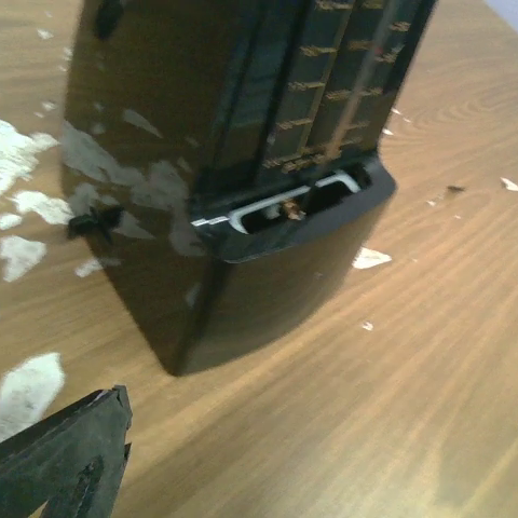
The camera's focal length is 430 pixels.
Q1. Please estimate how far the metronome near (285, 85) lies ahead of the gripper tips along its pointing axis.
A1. 3.4 centimeters

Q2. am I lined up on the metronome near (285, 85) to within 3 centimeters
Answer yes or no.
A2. no

